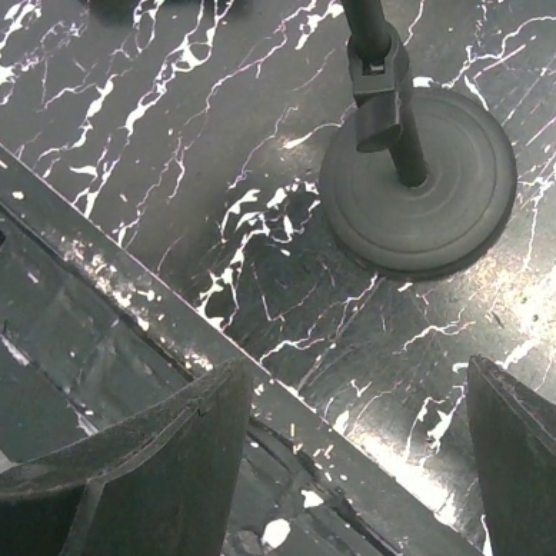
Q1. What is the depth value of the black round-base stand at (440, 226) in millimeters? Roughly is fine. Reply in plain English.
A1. Maybe 323 mm.

